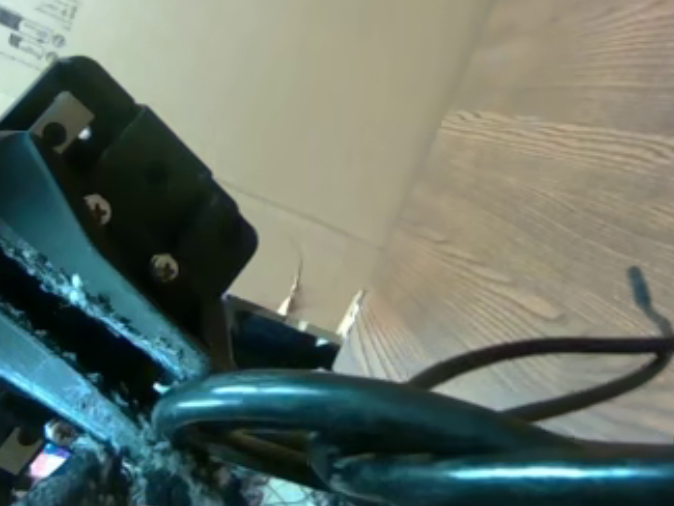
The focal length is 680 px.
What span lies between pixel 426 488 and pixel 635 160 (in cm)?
54.8

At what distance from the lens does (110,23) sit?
0.869 metres

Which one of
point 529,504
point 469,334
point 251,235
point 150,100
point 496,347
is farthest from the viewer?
point 150,100

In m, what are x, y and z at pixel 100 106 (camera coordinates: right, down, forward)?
(-0.058, -0.036, 0.162)

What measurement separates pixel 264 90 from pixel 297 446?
0.888 meters

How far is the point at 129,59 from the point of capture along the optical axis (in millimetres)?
885

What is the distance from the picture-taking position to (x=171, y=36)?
88.7 centimetres

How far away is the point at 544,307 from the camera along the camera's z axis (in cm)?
59.5

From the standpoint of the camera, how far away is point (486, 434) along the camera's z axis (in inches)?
2.60

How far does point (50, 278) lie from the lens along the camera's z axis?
0.114m

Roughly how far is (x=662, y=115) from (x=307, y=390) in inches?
21.83

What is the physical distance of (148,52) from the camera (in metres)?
0.887

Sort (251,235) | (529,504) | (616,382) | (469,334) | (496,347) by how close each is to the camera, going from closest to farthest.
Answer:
(529,504), (251,235), (616,382), (496,347), (469,334)

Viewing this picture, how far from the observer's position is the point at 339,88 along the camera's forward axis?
950mm

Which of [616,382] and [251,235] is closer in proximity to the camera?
[251,235]

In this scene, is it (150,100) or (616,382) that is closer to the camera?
(616,382)

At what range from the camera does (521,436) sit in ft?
0.215

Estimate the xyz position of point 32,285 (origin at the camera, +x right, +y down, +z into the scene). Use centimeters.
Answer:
(-5.5, 0.6, 11.9)

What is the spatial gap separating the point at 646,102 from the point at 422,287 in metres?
0.350

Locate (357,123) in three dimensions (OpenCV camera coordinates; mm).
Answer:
(29, -187, 967)

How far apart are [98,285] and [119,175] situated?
6.1 centimetres

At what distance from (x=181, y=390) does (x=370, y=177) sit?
0.914 m

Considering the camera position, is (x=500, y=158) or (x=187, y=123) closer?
(x=500, y=158)
